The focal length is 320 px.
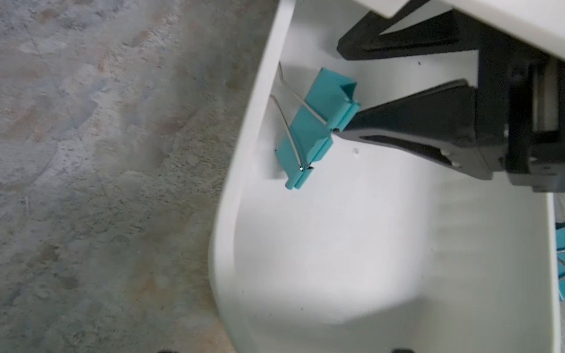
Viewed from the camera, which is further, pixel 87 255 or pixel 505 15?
pixel 87 255

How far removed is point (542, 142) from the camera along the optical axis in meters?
0.105

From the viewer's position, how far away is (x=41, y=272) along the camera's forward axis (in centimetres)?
12.2

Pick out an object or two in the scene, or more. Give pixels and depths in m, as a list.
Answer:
- shallow white plastic storage box [376, 290]: 0.180 m

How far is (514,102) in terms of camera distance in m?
0.114

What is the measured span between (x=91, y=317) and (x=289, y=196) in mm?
102

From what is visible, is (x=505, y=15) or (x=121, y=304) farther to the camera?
(x=121, y=304)

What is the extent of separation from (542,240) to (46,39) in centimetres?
25.3

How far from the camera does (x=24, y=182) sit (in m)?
0.126

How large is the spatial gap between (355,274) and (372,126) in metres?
0.077

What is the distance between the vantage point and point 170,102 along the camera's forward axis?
15.9 centimetres

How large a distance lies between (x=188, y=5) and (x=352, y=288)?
0.560ft

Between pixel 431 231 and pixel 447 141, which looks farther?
pixel 431 231

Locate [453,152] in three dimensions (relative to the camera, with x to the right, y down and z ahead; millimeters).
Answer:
(72, -9, 134)

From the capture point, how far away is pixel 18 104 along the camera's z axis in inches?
5.20

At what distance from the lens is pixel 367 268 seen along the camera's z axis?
18.1 centimetres

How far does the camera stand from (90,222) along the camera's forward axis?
132 mm

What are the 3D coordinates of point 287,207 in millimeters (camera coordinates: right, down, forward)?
(3, 16, 172)
